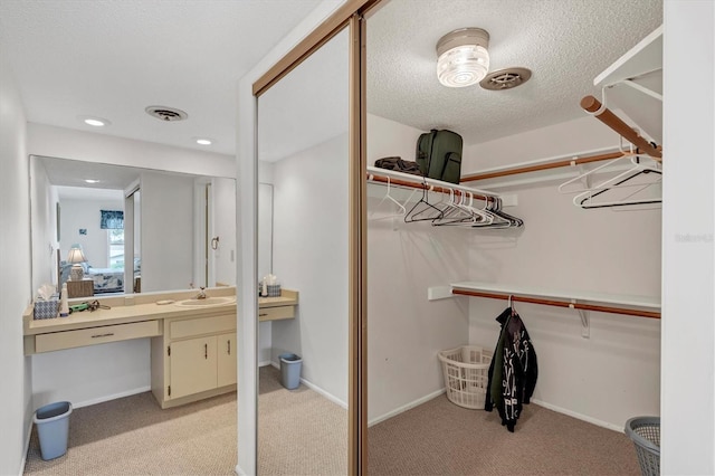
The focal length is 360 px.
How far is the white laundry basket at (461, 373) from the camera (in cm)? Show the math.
Opposite edges: (465, 345), (465, 408)
Real span ~ 28.9 cm
Apparent span = 408 - 345 = 63 px
Distance = focal length * real span / apparent span = 360 * 28.9 / 63 = 165.1 cm
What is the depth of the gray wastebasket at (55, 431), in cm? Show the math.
Opposite edges: (52, 402), (52, 460)
Real span ~ 36.1 cm
Apparent span = 460 - 402 = 58 px
Distance = focal length * real span / apparent span = 360 * 36.1 / 58 = 224.1 cm
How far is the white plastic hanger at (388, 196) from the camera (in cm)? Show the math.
Opposite edges: (372, 174), (406, 215)
Real span ~ 23.5 cm
Apparent span = sqrt((406 - 372)**2 + (215 - 174)**2) = 53 px
Distance = focal length * real span / apparent span = 360 * 23.5 / 53 = 159.6 cm
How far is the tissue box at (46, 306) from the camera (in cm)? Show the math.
Opposite edges: (33, 308), (59, 308)
Real span ~ 18.8 cm
Apparent span = 59 - 33 = 26 px
Distance = focal length * real span / apparent span = 360 * 18.8 / 26 = 260.3 cm
